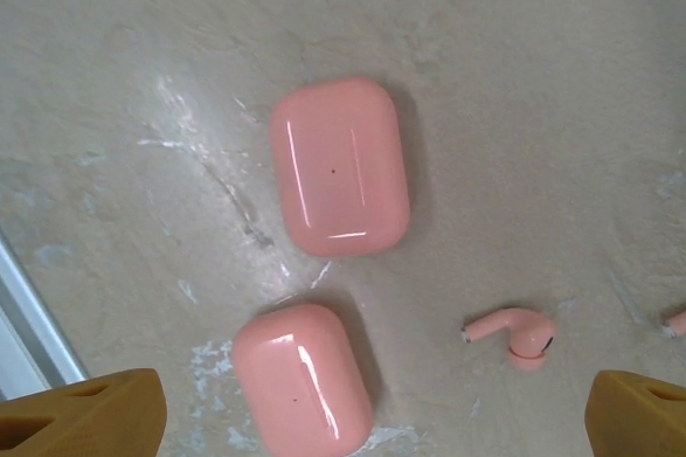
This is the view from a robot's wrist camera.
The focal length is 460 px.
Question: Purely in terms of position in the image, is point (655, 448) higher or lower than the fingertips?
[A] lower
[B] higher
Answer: [A] lower

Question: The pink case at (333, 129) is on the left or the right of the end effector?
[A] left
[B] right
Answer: [A] left

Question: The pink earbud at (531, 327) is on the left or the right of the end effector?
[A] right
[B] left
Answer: [A] right

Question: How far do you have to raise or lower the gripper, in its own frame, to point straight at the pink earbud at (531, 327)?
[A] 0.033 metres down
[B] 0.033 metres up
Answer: [A] 0.033 metres down

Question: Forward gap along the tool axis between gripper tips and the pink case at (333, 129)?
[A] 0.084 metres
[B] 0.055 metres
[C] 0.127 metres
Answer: [A] 0.084 metres

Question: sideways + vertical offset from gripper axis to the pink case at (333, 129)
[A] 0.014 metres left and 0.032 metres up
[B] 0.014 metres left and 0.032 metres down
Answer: [A] 0.014 metres left and 0.032 metres up

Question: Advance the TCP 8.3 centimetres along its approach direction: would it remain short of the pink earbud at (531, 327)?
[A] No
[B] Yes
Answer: [A] No

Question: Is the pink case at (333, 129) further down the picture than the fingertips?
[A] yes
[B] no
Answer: [B] no

